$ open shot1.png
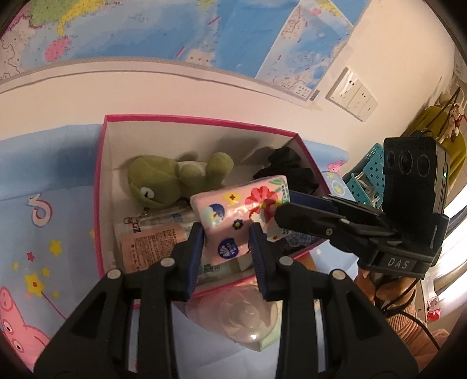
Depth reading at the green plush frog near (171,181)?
approx. 18.8 centimeters

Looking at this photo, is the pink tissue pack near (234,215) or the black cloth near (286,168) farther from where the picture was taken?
the black cloth

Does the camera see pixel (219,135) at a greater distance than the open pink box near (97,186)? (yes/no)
yes

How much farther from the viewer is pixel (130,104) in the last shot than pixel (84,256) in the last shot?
approx. 5.3 centimeters

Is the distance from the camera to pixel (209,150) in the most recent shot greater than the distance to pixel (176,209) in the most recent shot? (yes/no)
yes

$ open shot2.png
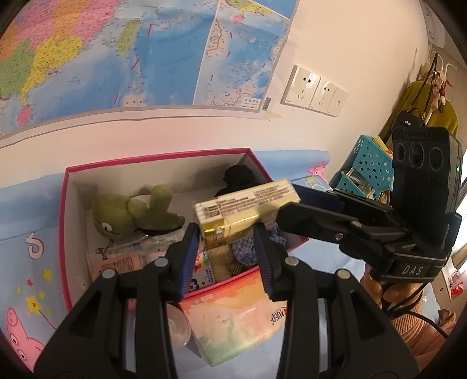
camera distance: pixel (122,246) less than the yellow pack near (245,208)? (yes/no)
no

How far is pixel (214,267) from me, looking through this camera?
approx. 20.8 centimeters

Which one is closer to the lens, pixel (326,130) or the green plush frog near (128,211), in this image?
the green plush frog near (128,211)

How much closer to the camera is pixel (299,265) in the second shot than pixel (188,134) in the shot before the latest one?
13.8 centimeters

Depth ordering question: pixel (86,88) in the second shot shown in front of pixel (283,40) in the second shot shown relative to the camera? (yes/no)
yes

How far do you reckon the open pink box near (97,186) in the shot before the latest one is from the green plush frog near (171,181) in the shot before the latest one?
approx. 8.5 centimeters

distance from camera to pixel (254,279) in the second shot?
approx. 19.5 centimeters

